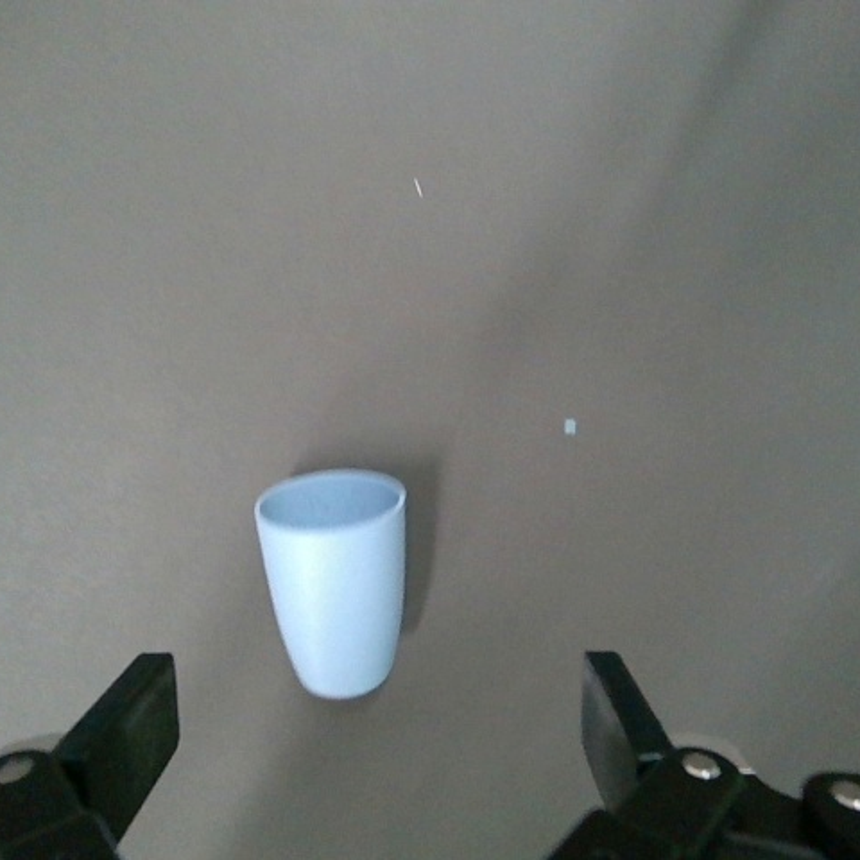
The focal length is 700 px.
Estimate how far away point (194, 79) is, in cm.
35.5
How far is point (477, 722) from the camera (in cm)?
44.2
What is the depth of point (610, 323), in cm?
39.7
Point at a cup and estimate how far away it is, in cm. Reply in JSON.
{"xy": [335, 581], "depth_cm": 34.9}
